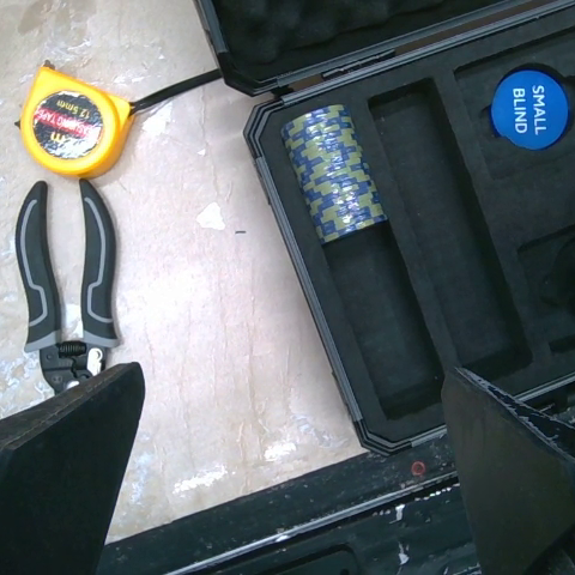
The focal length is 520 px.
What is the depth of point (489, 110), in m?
0.310
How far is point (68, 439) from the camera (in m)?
0.102
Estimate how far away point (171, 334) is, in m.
0.333
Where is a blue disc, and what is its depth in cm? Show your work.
Position in the image: (532, 102)
Edge pixels: (495, 97), (568, 122)
Span in the image = sqrt((568 - 495)^2 + (122 - 97)^2) = 77 px
Actual span: about 4.8 cm
Depth = focal length * actual span / span in the image = 520 * 4.8 / 77 = 32.4 cm
